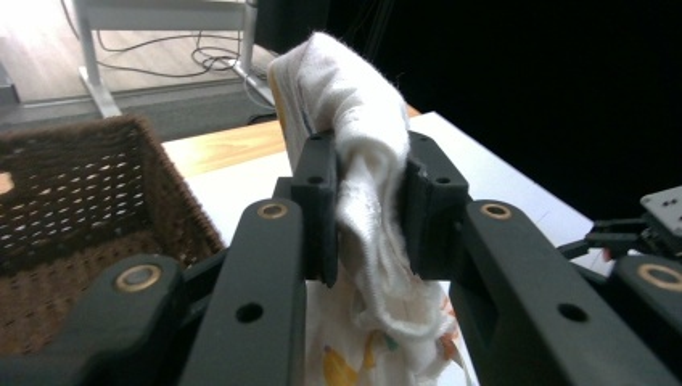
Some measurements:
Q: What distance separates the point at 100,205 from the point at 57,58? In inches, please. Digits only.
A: 72.5
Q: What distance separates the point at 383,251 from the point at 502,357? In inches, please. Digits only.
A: 1.6
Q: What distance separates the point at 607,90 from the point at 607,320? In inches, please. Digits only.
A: 45.3
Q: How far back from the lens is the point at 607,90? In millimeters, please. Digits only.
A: 933
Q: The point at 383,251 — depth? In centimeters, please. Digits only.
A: 9.6
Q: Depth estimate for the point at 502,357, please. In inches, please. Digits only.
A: 2.4
